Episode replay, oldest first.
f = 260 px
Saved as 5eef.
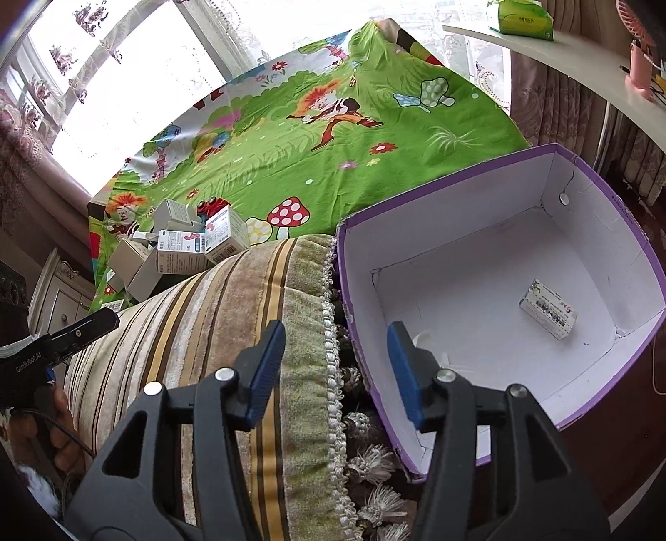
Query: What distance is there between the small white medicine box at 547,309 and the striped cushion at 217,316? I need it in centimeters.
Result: About 31.6 cm apart.
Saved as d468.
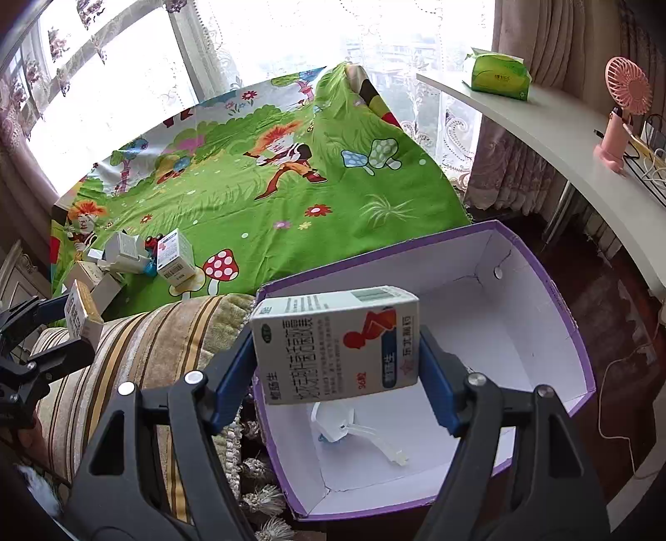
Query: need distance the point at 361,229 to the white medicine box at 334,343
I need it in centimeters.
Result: That's roughly 22.4 cm.
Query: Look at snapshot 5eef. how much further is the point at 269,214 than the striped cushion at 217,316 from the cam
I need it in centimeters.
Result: It's 16.1 cm deeper.
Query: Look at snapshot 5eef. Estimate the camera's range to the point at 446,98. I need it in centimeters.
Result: That's 29.9 cm.
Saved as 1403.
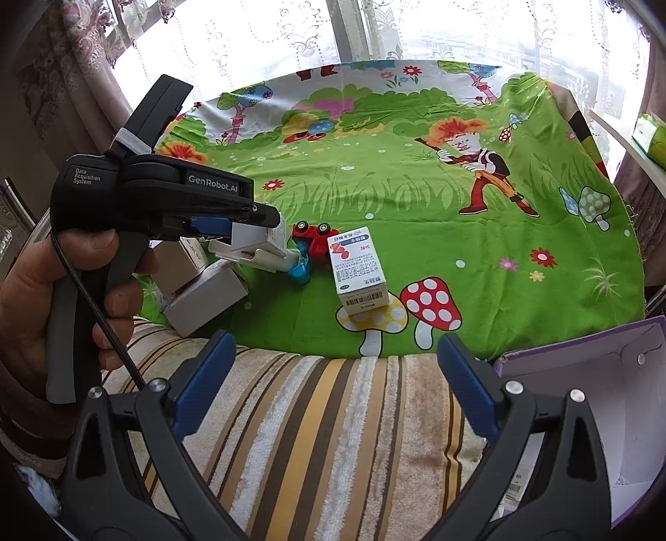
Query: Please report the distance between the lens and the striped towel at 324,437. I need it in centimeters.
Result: It's about 11.4 cm away.
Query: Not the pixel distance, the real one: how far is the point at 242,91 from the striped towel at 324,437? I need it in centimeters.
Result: That's roughly 75.2 cm.
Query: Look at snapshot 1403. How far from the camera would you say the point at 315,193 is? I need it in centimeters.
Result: It's roughly 36.5 cm from the lens.
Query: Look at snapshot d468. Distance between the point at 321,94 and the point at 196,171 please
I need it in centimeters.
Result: approx 34.2 cm
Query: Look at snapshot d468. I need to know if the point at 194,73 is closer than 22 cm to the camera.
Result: No
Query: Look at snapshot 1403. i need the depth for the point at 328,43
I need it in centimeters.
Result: Estimated at 49.2 cm.
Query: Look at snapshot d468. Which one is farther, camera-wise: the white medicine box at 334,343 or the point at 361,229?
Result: The point at 361,229, it's more distant.
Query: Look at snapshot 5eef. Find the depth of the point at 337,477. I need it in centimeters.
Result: Approximately 9.7 cm.
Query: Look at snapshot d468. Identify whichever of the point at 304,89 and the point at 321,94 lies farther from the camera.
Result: The point at 304,89 is the farther one.
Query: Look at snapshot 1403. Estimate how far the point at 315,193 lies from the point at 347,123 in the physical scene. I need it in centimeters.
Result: roughly 23.7 cm
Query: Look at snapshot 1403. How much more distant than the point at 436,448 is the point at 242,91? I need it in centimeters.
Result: The point at 242,91 is 45.1 cm farther back.
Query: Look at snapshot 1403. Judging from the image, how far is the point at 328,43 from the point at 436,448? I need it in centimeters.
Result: I'd say 77.1 cm.
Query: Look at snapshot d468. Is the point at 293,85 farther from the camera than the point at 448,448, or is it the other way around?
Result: The point at 293,85, it's more distant.
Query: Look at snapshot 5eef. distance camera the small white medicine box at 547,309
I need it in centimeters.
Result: I'd say 20.5 cm.
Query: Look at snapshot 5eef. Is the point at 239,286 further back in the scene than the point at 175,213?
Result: No
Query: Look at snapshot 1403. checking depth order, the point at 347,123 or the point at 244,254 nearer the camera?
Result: The point at 244,254 is closer.
